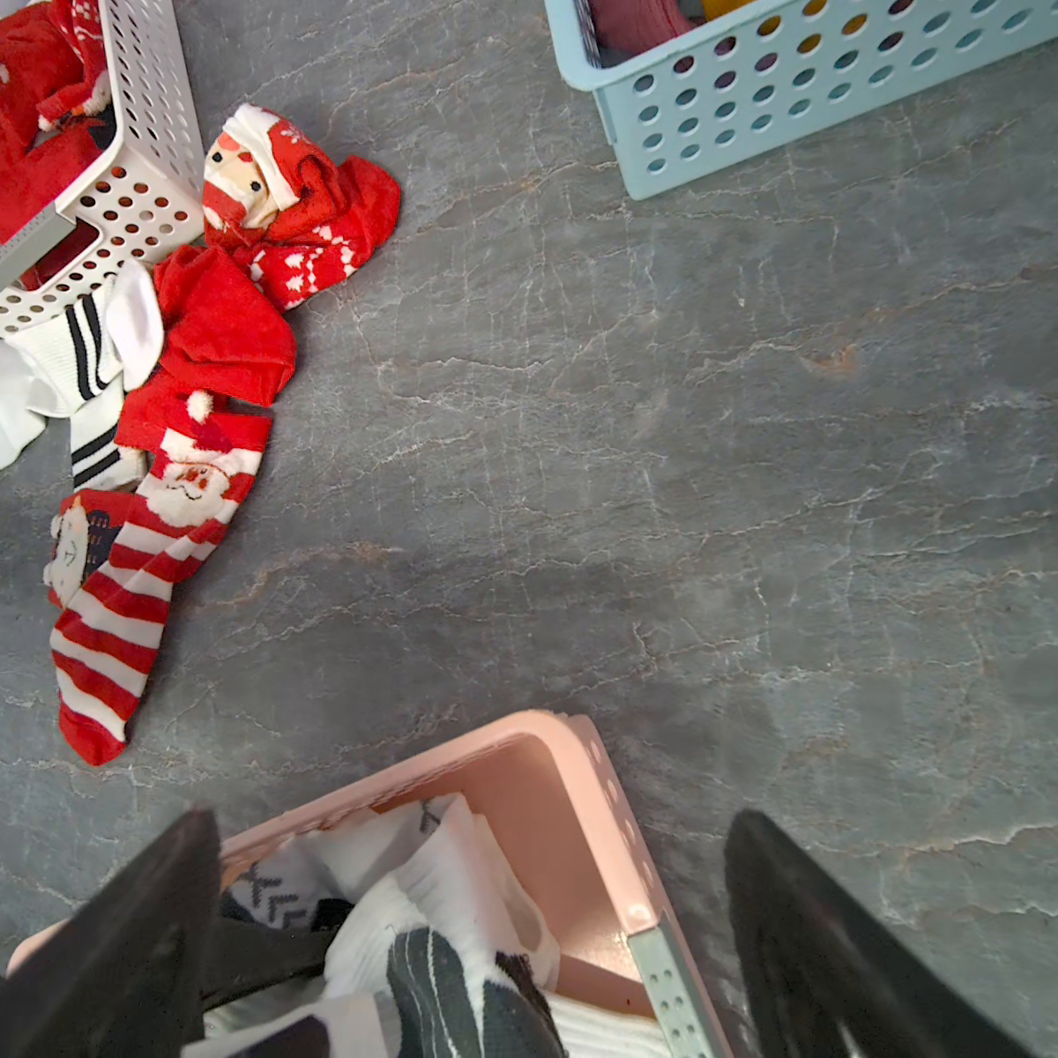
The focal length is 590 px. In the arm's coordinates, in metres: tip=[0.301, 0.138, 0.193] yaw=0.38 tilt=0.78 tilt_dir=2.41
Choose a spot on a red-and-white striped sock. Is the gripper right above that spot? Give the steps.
Red-and-white striped sock: pixel (106, 637)
Spot straight below the gripper: (595, 760)
Offset right in the picture ~ -0.314 m
Offset up in the picture ~ 0.037 m
Picture right, in the arm's axes = (cos(yaw), sin(yaw)) = (cos(0.38), sin(0.38)) = (0.929, 0.371)
Picture up, in the arm's axes = (-sin(yaw), cos(yaw)) = (-0.371, 0.929)
Move = offset right * picture right + offset up * picture up = -0.314 * (0.929, 0.371) + 0.037 * (-0.371, 0.929) = (-0.305, -0.082) m
Goal = tip + move = (0.301, 0.138) + (-0.305, -0.082) = (-0.004, 0.056) m
Distance to move = sqrt((-0.305)**2 + (-0.082)**2) = 0.316 m
Lined up (within 0.02 m)? 0.316 >= 0.02, so no
